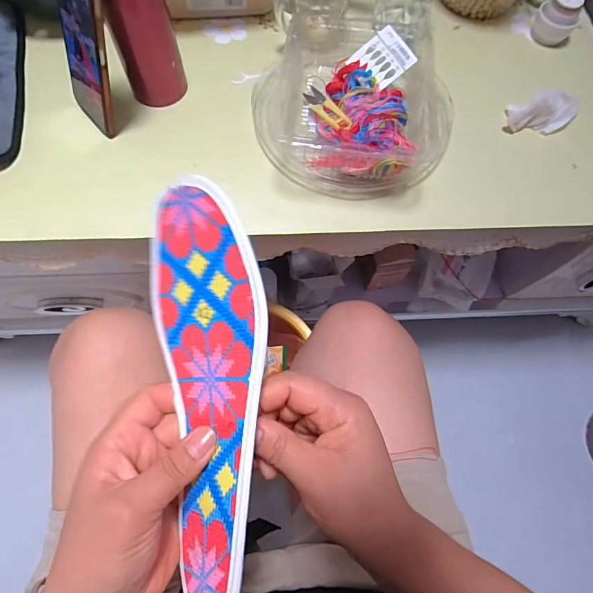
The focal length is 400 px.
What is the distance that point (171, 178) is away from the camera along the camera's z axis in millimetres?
454

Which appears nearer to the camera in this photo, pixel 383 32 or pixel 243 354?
pixel 243 354

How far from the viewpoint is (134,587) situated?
0.652 feet

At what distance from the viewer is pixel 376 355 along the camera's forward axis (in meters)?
0.459

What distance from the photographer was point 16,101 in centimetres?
47.7

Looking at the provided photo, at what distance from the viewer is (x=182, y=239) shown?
243mm

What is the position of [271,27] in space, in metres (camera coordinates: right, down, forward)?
(-0.035, -0.373, 0.547)

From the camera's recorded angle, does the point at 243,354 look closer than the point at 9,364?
Yes

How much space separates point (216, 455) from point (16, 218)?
369 millimetres

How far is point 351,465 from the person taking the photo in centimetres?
21.8

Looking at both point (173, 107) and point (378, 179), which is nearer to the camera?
point (378, 179)

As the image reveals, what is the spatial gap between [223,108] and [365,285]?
0.439 m

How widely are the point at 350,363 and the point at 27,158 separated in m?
0.443

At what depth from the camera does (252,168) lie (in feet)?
1.488

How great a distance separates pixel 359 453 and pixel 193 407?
0.103 metres

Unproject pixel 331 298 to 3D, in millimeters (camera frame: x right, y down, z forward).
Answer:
(68, 3, 763)

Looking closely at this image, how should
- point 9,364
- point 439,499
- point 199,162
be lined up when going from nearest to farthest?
point 439,499
point 199,162
point 9,364

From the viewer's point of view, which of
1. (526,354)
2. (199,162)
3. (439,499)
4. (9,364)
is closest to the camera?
(439,499)

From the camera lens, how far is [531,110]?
47.7 centimetres

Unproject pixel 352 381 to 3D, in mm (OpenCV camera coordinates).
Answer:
(64, 97, 451)

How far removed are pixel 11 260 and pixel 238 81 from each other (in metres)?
0.351

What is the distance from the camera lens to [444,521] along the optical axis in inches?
15.98

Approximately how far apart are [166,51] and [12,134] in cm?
20.5
